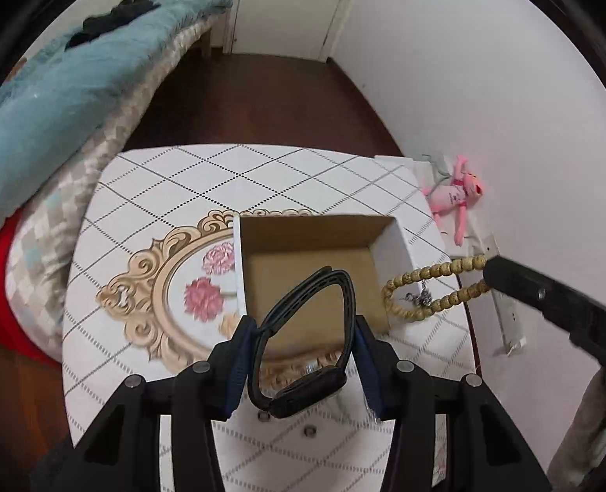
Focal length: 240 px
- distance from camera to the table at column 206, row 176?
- That's 31.1 cm.
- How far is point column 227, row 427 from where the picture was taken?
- It's roughly 18.1 cm from the lens.
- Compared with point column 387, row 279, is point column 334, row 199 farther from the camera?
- yes
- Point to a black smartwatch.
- column 300, row 344
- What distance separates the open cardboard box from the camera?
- It's about 25.7 cm away.
